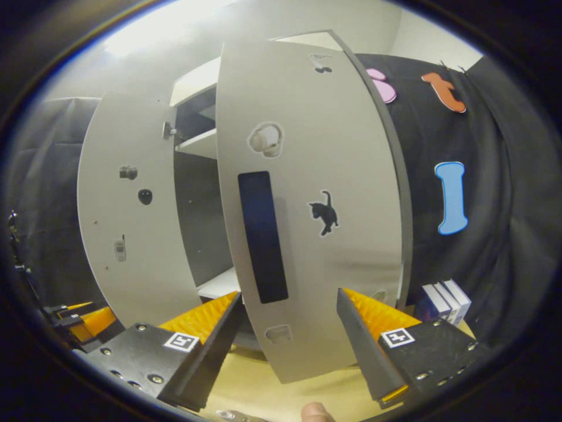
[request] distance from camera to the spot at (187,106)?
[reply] about 422 mm
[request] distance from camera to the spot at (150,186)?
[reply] about 353 mm
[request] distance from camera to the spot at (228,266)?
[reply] about 609 mm
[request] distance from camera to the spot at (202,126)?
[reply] about 520 mm
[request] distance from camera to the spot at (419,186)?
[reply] about 538 mm
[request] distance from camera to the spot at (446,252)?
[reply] about 511 mm
